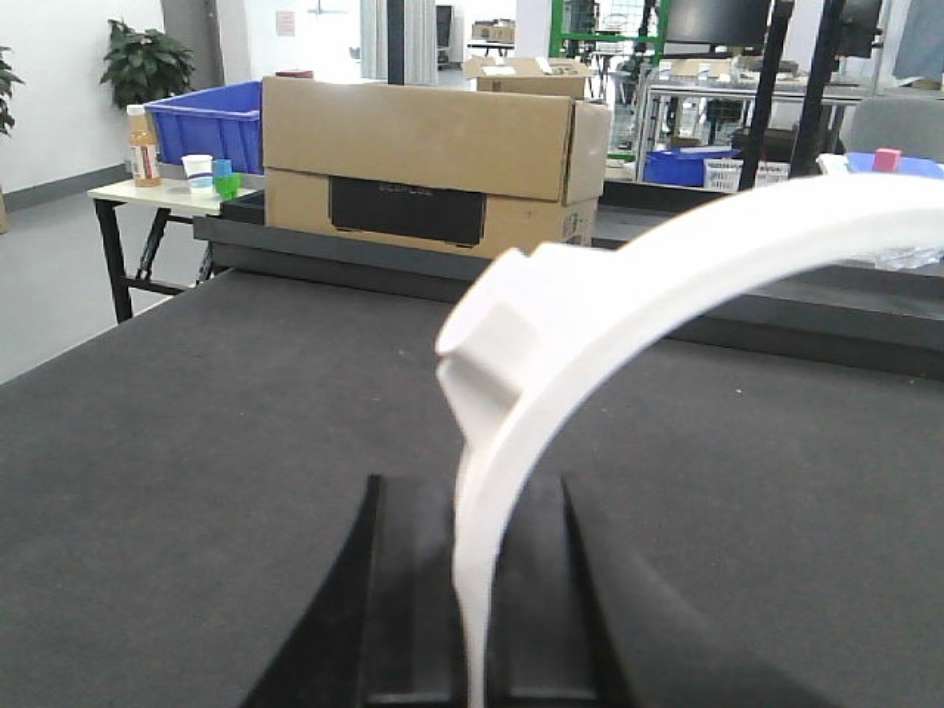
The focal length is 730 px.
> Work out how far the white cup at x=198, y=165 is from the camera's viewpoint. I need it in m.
Somewhere near 1.692 m.
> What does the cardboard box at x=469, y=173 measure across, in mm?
roughly 215 mm
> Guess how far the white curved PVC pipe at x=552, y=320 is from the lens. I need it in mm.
Approximately 89 mm.
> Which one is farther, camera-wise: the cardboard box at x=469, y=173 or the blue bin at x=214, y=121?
I'd go with the blue bin.
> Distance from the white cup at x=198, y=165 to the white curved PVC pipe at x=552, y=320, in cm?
Around 176.7 cm, point to point.
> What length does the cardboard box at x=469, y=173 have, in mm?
Probably 505 mm.
